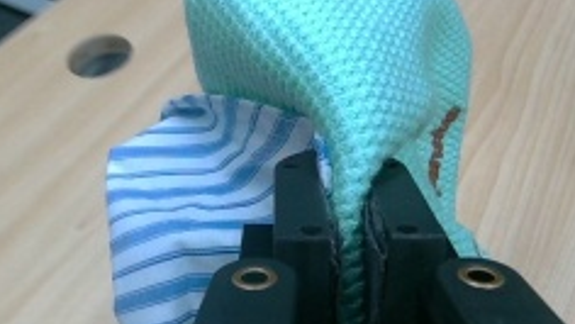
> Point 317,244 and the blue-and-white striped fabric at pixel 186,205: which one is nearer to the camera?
point 317,244
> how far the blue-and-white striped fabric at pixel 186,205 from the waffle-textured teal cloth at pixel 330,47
5.3 cm
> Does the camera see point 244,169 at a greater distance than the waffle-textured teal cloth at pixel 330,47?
yep
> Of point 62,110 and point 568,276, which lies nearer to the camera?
point 568,276
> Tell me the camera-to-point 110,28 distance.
43.2 cm
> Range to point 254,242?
9.1 cm
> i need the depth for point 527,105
35.0 cm
